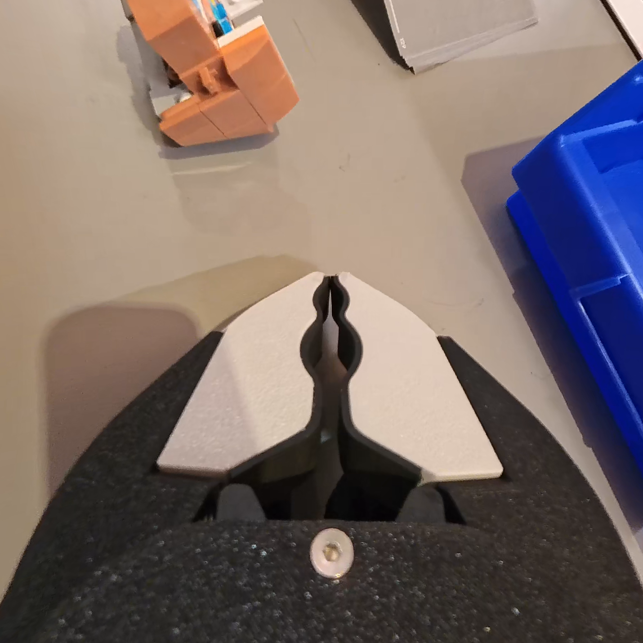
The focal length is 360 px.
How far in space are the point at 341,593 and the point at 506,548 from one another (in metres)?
0.02

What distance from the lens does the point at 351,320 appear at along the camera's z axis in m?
0.10

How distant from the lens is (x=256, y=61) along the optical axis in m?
0.11

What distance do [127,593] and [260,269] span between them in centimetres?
11.5

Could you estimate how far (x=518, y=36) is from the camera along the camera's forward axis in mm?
222

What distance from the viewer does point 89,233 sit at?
13.4cm

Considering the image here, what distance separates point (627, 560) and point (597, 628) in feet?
0.05

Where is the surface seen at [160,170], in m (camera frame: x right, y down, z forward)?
(-0.065, -0.062, 0.145)

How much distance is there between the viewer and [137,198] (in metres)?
0.14

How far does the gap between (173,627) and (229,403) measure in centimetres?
3.7

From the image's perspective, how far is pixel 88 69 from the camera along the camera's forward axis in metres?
0.14

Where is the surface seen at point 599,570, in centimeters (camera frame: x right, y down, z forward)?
(4.1, 3.6, 5.4)

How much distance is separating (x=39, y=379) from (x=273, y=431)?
0.10m

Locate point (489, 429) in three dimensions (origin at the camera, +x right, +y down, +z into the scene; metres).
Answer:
(0.034, 0.021, 0.073)

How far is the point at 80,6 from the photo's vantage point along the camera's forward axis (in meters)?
0.15

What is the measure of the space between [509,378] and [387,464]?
0.13m

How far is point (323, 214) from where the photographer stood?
0.16 m

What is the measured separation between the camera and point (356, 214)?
6.52 inches
